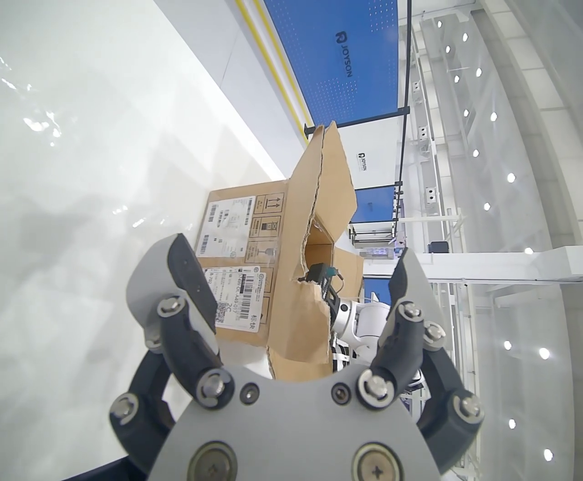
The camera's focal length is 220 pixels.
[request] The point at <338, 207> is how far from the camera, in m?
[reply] about 0.509 m
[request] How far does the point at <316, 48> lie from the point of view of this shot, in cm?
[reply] about 177.9 cm
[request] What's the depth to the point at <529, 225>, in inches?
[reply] about 224.8 in
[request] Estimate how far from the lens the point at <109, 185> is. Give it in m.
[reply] about 0.246 m
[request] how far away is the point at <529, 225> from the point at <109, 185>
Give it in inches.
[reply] about 342.1 in
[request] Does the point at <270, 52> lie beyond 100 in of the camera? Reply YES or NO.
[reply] NO
